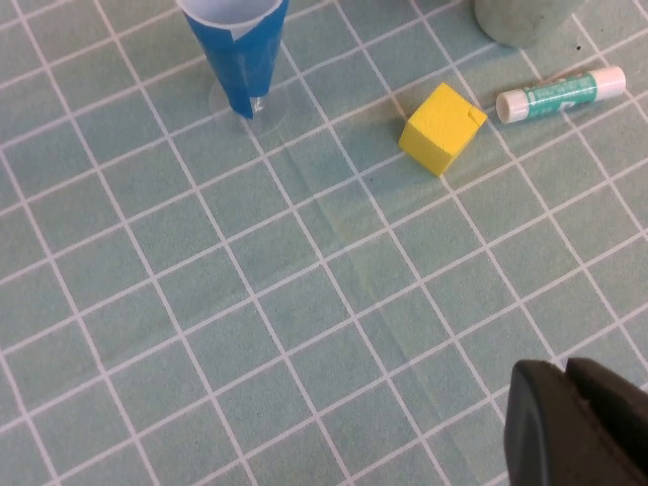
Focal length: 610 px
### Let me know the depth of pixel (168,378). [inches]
14.3 in

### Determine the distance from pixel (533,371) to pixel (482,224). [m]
0.294 m

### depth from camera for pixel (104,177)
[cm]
39.4 cm

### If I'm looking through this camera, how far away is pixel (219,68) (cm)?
33.9 cm

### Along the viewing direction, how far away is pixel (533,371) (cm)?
10.8 cm

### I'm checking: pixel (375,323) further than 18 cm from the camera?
yep

